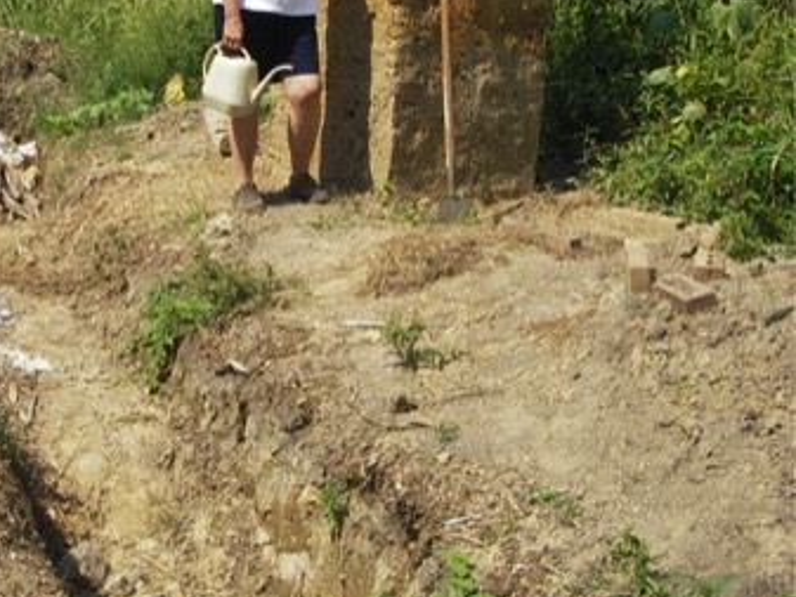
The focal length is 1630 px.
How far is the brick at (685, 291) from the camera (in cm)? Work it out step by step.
Edges: (655, 280), (715, 305)
Actual size ≈ 19.9 cm
Apparent size = sqrt((715 - 655)^2 + (305 - 280)^2) = 65 px
Depth = focal length * actual size / apparent size = 1630 * 19.9 / 65 = 499.0 cm
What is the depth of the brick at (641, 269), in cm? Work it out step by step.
Edges: (636, 238), (642, 294)
Actual size ≈ 17.6 cm
Apparent size = sqrt((642 - 636)^2 + (294 - 238)^2) = 56 px
Depth = focal length * actual size / apparent size = 1630 * 17.6 / 56 = 512.3 cm
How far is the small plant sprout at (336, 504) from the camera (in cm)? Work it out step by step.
Edges: (334, 479), (336, 536)
Actual size ≈ 16.4 cm
Apparent size = sqrt((336 - 334)^2 + (536 - 479)^2) = 57 px
Depth = focal length * actual size / apparent size = 1630 * 16.4 / 57 = 469.0 cm
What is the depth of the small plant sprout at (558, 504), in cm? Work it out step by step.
Edges: (530, 489), (581, 516)
Actual size ≈ 14.8 cm
Apparent size = sqrt((581 - 530)^2 + (516 - 489)^2) = 58 px
Depth = focal length * actual size / apparent size = 1630 * 14.8 / 58 = 415.9 cm
